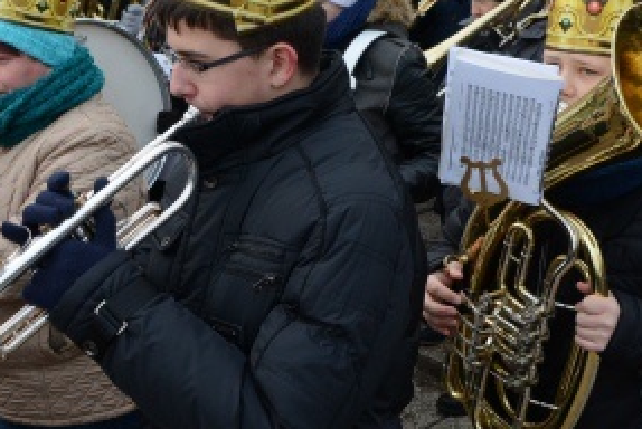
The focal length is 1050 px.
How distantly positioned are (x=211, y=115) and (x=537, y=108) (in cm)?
65

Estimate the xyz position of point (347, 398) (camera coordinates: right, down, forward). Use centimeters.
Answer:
(5, 34, 192)

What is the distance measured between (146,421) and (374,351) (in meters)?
0.63

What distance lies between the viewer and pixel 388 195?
202cm

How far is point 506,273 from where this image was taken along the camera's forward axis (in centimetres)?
244

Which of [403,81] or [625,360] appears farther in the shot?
[403,81]

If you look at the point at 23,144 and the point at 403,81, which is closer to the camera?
the point at 23,144

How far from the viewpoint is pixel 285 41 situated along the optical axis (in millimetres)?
2110

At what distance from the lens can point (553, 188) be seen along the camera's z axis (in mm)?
2383

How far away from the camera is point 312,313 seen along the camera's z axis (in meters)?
1.90

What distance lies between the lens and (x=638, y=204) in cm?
237

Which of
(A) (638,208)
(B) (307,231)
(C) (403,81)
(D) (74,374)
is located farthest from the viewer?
(C) (403,81)

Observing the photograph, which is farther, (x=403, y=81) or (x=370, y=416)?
(x=403, y=81)

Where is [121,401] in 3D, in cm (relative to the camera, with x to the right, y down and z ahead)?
(-57, 53, 302)

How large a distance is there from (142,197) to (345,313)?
129 centimetres

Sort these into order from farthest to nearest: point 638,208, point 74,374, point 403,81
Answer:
1. point 403,81
2. point 74,374
3. point 638,208

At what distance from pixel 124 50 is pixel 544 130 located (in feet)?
9.54

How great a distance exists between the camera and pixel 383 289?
1.96 meters

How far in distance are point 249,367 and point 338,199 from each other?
1.14 feet

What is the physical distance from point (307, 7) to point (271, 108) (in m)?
0.25

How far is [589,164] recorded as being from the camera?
7.42 ft

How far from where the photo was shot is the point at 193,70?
212cm

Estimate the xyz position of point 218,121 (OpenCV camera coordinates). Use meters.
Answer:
(-0.20, -0.18, 2.05)
